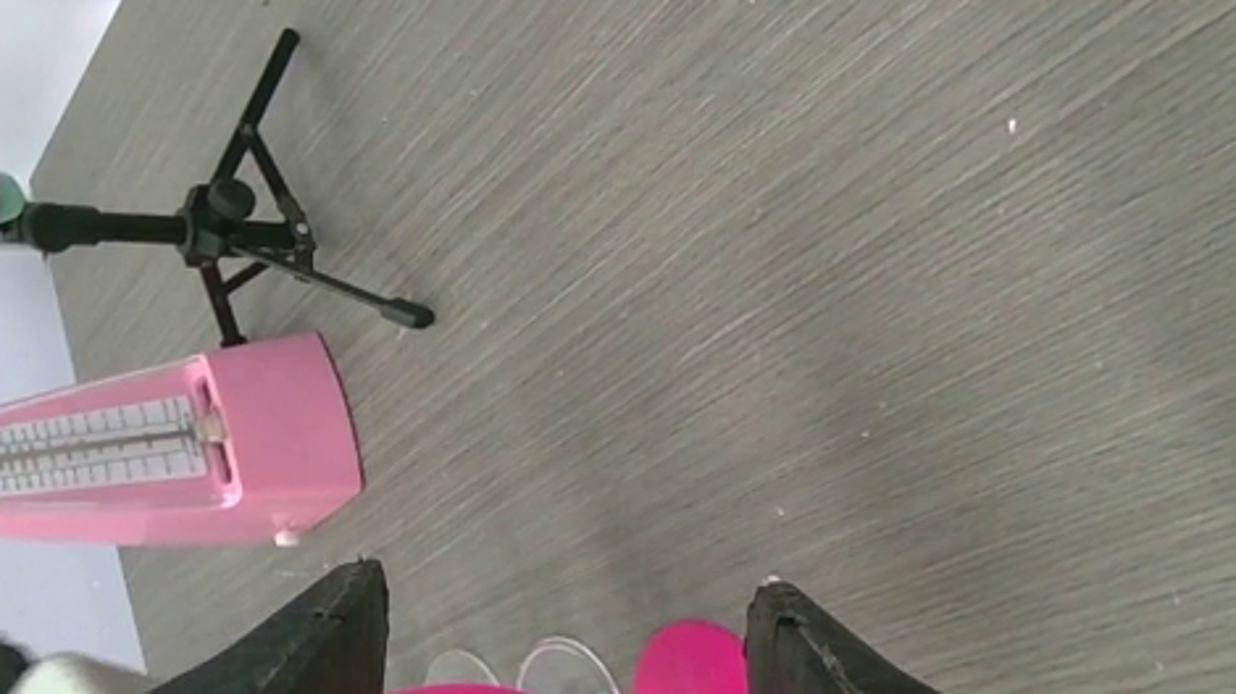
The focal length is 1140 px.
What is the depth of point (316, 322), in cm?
61.0
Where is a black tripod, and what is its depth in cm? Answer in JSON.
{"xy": [216, 235], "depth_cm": 54.7}
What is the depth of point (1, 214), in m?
0.44
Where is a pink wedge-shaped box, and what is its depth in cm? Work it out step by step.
Pixel: (193, 453)
Edge pixels: (106, 381), (146, 544)
Span in pixels = √((146 − 106)² + (544 − 381)²) = 168 px
True span ≈ 8.5 cm
Distance = focal length × true span ÷ span in pixels = 1140 × 8.5 ÷ 168 = 57.7 cm
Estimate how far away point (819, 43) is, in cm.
36.8
